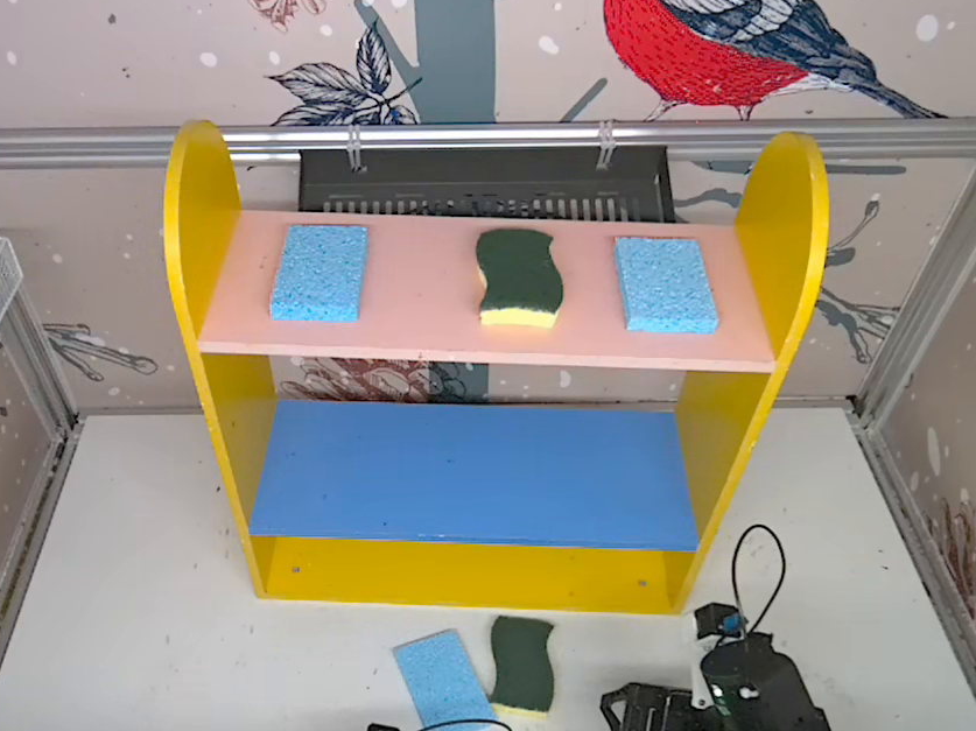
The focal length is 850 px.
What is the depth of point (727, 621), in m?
0.748
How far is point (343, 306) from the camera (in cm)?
73.1
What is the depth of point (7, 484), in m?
1.187
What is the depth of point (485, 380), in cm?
125.3
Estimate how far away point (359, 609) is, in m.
1.017
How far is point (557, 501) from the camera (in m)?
0.941
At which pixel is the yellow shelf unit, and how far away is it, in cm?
(520, 501), 95.0 cm
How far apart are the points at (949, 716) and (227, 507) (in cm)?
82.2
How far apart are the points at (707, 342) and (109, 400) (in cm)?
89.0
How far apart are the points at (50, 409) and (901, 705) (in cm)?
116.8
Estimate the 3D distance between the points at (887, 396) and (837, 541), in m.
0.285
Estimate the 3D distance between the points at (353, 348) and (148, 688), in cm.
49.4
